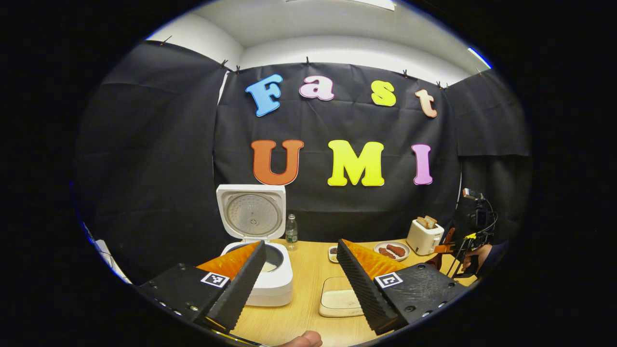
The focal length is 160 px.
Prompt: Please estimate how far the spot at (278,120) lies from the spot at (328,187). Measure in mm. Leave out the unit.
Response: 509

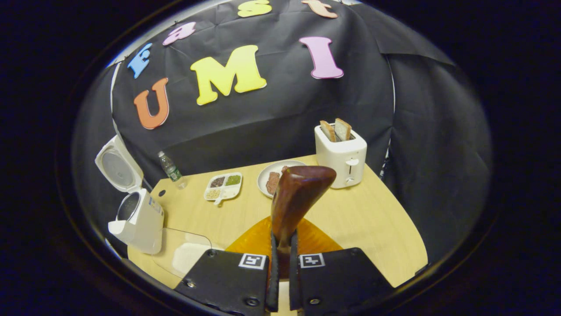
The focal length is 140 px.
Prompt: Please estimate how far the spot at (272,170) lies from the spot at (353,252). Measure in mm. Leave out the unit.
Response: 511

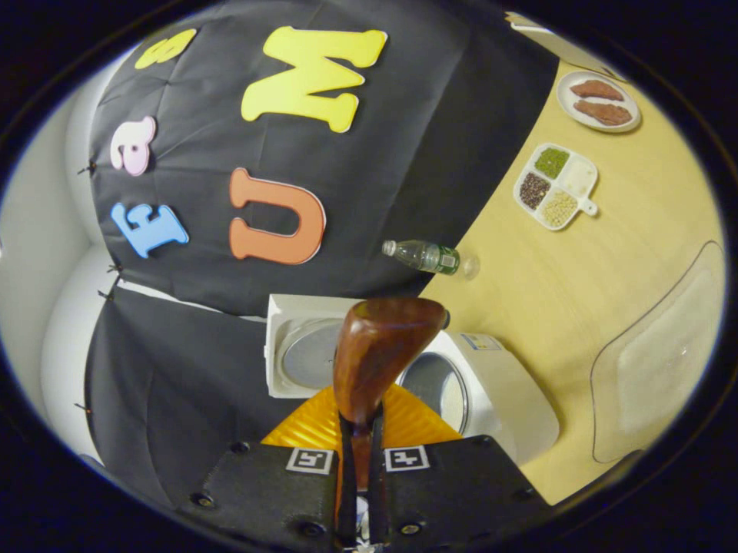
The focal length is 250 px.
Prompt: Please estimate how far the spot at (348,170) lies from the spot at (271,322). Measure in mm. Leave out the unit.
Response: 447

